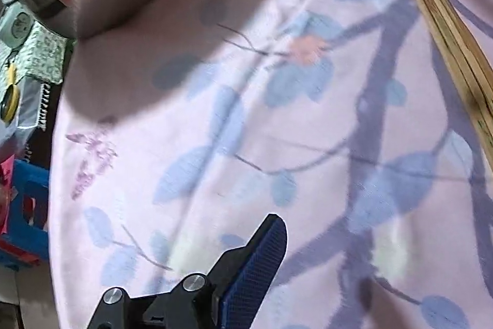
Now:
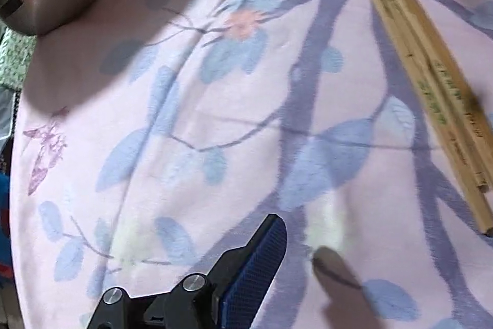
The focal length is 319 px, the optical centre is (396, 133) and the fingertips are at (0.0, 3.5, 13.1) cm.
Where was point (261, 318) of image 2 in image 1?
[324, 328]
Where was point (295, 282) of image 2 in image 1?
[361, 297]
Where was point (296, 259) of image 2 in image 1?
[363, 277]
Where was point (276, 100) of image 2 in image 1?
[344, 129]
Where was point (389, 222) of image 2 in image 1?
[448, 246]
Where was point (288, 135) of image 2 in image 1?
[357, 163]
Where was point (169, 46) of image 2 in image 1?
[228, 65]
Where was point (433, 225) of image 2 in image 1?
[485, 249]
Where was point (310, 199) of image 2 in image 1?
[377, 223]
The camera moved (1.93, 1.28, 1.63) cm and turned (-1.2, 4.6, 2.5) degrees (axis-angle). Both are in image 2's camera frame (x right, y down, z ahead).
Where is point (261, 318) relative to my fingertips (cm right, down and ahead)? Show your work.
In image 1: (324, 328)
Lens distortion: too large to triangulate
Depth by eye ≈ 11.4 cm
Right of the camera ≈ -5.9 cm
Down from the camera ≈ 8.1 cm
Offset = (right, down, depth) − fingertips = (-5.9, 8.1, 11.4) − (0.0, 3.5, 13.1) = (-5.9, 4.6, -1.7) cm
Is that point where the fingertips would close? no
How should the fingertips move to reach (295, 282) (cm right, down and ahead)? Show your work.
In image 1: (361, 297)
Lens distortion: too large to triangulate
Depth by eye ≈ 12.3 cm
Right of the camera ≈ -4.4 cm
Down from the camera ≈ 6.5 cm
Offset = (right, down, depth) − fingertips = (-4.4, 6.5, 12.3) − (0.0, 3.5, 13.1) = (-4.4, 3.0, -0.8) cm
Is that point where the fingertips would close? no
